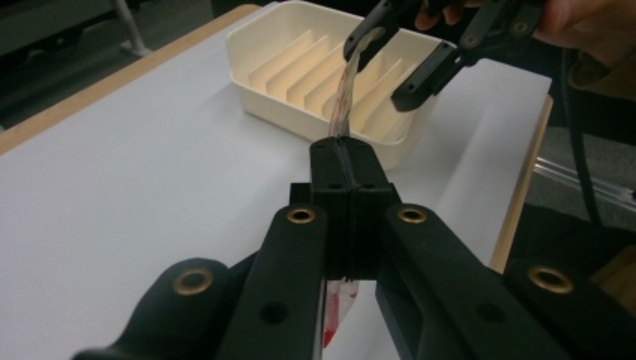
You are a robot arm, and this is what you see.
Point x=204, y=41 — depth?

About 54.6cm.

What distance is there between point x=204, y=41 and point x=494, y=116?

Just about 46.2cm.

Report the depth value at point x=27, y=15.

135.8cm from the camera.

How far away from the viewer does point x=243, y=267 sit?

That's 7.1cm.

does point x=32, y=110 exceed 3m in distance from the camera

No

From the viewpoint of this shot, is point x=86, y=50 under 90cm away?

No

